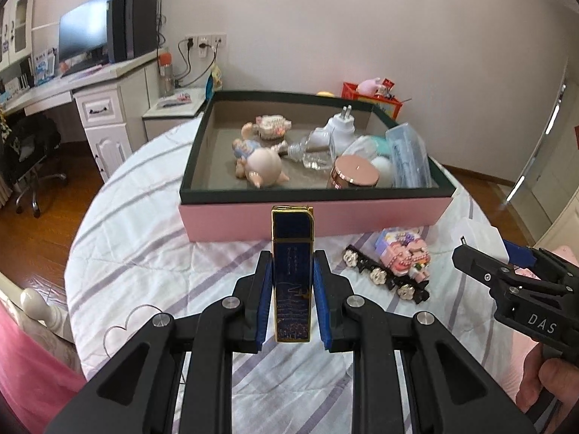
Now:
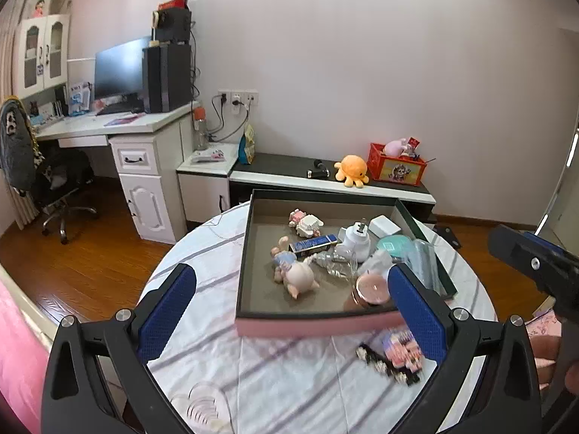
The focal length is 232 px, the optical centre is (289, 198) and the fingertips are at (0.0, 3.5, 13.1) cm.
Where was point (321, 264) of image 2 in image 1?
[295, 157]
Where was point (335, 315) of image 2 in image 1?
[312, 196]
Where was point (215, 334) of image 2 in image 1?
[161, 240]
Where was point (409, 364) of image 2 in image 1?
[414, 272]
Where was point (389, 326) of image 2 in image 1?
[381, 228]
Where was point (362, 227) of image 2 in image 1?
[343, 114]
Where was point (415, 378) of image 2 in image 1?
[423, 293]
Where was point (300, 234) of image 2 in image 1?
[267, 136]
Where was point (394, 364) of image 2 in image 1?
[394, 271]
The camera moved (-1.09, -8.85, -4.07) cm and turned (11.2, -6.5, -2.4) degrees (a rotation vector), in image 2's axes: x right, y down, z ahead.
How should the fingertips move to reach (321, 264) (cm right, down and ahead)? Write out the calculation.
Match in image 1: (295, 157)
Lens distortion: small
With the camera's turn undone = (295, 157) rotated by (-11.2, 6.5, 2.4) degrees = (322, 203)
Shift in y = 203 - 264 = -61 px
Pixels from centre = 203 - 198 = 5 px
Depth = (focal length * move down - pixels from centre * move ahead) / shift = (232 * (-8.85) - 5 * (-4.07)) / (-61) = (-2053.2 - (-20.35)) / (-61) = -2032.85 / (-61) = 33.3 cm
Right of the camera: about 4.8 cm
Down from the camera: about 9.7 cm
Offset = (right, down, depth) - fingertips = (4.8, 9.7, 33.3) - (0.0, 3.5, 13.1) = (4.8, 6.2, 20.2) cm
Between the fingers? no
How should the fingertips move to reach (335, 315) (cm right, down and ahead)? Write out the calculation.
Match in image 1: (312, 196)
Lens distortion: too large to triangulate
Estimated depth: about 21.5 cm
Right of the camera: about 4.7 cm
Down from the camera: about 12.1 cm
Offset = (right, down, depth) - fingertips = (4.7, 12.1, 21.5) - (0.0, 3.5, 13.1) = (4.7, 8.6, 8.4) cm
Between the fingers? no
